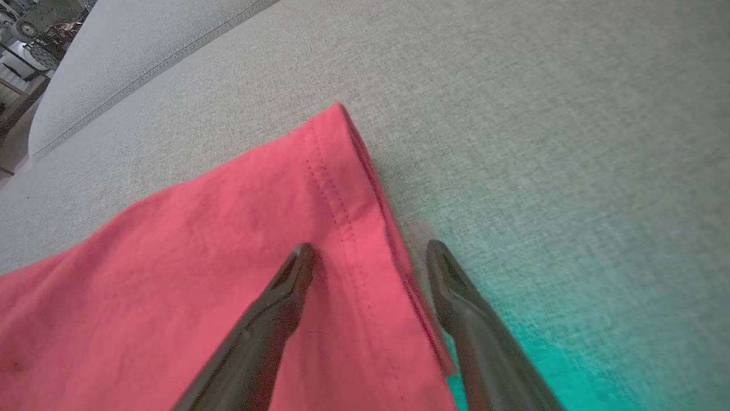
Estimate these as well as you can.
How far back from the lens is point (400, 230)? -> 0.104 m
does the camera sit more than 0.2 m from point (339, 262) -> no
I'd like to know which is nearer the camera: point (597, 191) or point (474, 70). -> point (597, 191)
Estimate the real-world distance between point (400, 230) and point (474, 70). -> 0.083 m
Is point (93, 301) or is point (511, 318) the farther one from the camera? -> point (93, 301)
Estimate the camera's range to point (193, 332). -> 0.107 m
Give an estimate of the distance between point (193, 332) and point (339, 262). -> 0.064 m
